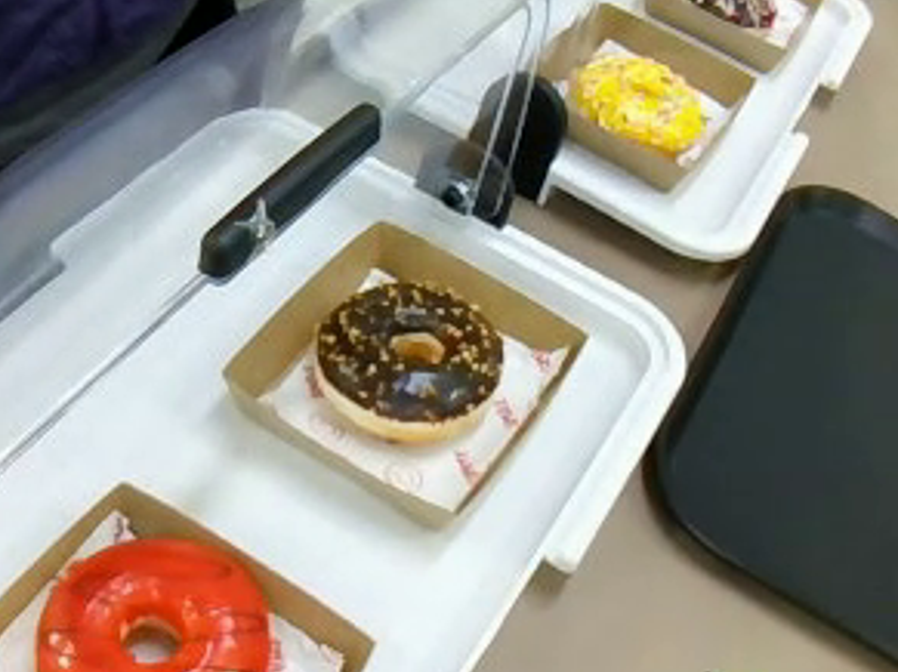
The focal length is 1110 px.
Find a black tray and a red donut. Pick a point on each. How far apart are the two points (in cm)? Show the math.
Black tray: at (874, 442), depth ~ 58.6 cm
Red donut: at (177, 590), depth ~ 43.3 cm
Gap in the image plane ~ 37.0 cm
Depth gap = 58.6 - 43.3 = 15.3 cm
Distance = sqrt(gap in the image plane**2 + depth gap**2) = sqrt(37.0**2 + 15.3**2) = 40.0 cm
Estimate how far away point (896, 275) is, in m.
0.672
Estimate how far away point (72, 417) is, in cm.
51.7
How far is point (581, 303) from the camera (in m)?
0.595
